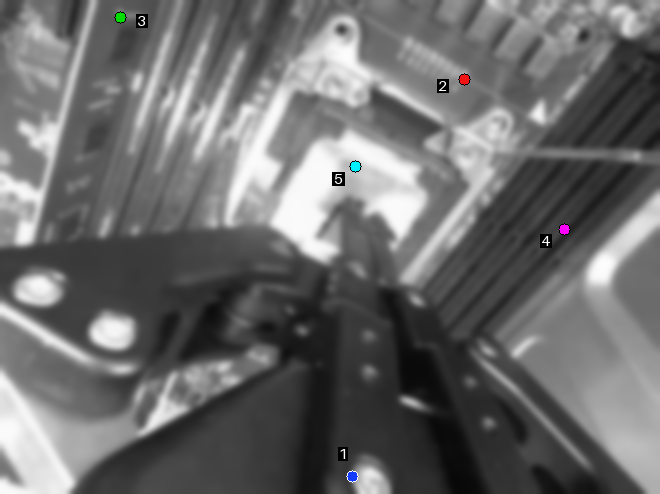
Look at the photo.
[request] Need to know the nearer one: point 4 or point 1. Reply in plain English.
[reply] The closer one is point 1.
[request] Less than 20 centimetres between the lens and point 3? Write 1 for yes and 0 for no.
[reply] 1
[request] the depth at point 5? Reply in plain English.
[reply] Around 15.9 centimetres.
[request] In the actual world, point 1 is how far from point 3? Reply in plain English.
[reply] I'd say 12.0 centimetres.
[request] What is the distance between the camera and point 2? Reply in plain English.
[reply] Depth: 15.3 centimetres.
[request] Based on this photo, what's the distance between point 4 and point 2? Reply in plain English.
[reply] Straight line: 6.8 centimetres.
